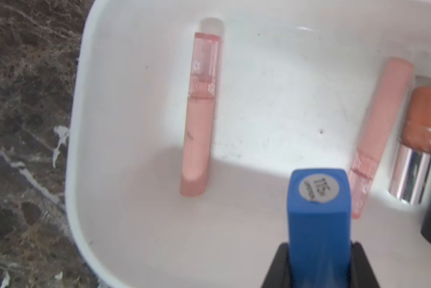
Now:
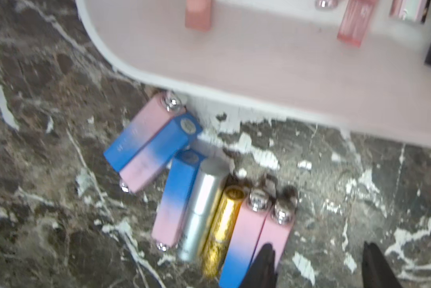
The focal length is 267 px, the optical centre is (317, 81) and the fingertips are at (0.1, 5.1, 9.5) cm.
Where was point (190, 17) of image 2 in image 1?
[185, 185]
